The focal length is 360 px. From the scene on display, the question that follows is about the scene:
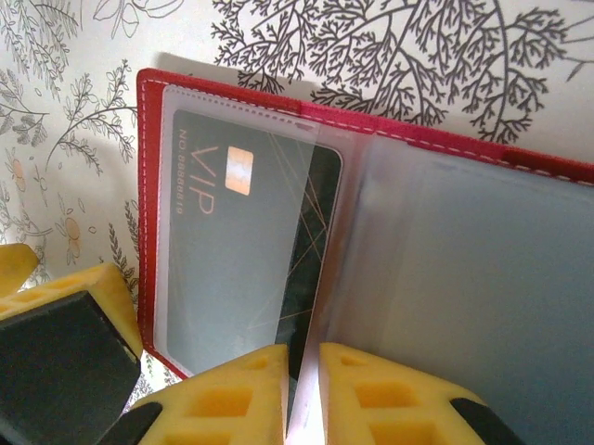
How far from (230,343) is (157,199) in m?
0.052

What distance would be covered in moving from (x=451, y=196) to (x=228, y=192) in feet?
0.186

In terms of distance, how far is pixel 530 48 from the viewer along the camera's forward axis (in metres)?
0.061

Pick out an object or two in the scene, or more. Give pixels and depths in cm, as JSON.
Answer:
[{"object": "card holder", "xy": [147, 195], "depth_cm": 12.1}]

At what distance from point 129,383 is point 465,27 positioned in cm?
13.8

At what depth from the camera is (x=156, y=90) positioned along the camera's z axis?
0.353 ft

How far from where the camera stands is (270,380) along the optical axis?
7.1 centimetres

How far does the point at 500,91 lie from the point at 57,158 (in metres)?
0.178

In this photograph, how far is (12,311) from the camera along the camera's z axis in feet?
0.329

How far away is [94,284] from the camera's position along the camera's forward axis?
0.387ft

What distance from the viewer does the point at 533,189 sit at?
0.061 metres

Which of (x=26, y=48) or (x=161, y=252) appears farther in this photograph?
(x=26, y=48)

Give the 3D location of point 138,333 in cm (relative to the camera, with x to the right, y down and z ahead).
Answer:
(-5.9, 4.1, 13.2)

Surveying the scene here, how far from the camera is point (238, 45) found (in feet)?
0.310

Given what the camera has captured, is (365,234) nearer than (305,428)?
Yes

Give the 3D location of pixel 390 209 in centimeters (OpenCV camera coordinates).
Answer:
(1.9, -0.3, 7.5)

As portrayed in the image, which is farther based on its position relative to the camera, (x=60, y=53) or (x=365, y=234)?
(x=60, y=53)

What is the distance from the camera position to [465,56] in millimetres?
66
